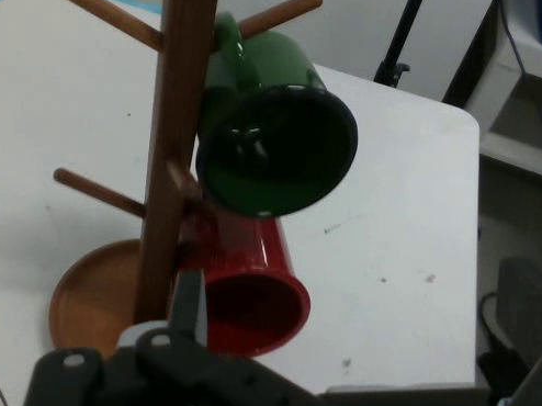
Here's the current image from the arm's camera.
Planning a pinch grasp: is the dark green mug @ 278,137 narrower than the 0.21 m finger gap? yes
The dark green mug @ 278,137 is how far from the camera? 0.418 m
